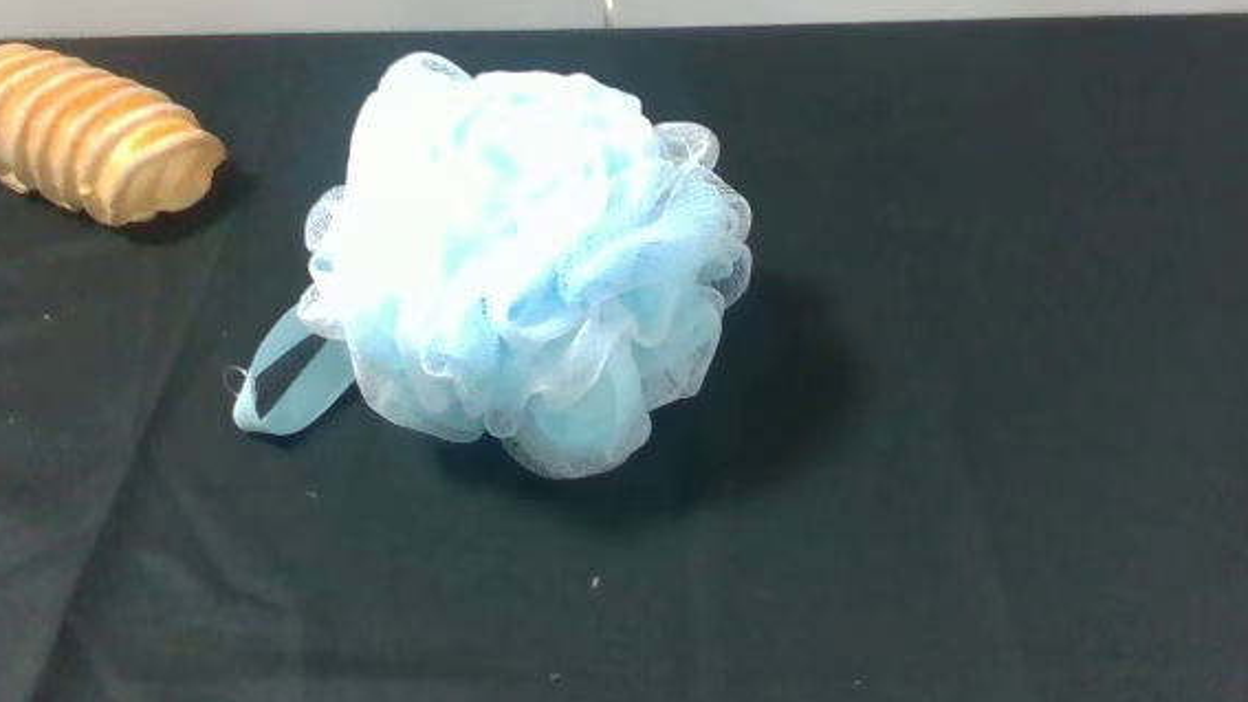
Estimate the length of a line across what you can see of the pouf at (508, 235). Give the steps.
Physical span ≈ 12.7 cm
Edges: (477, 438), (535, 70)
Span in pixels = √((535 - 477)² + (438 - 70)²) = 373 px
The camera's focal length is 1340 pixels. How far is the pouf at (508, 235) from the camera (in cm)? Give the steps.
Depth = focal length × physical span / span in pixels = 1340 × 12.7 / 373 = 45.6 cm
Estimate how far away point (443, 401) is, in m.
0.449
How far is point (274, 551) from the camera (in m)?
0.470
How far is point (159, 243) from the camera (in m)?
0.581
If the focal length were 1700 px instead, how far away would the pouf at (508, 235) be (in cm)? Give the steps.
Depth = focal length × physical span / span in pixels = 1700 × 12.7 / 373 = 57.9 cm
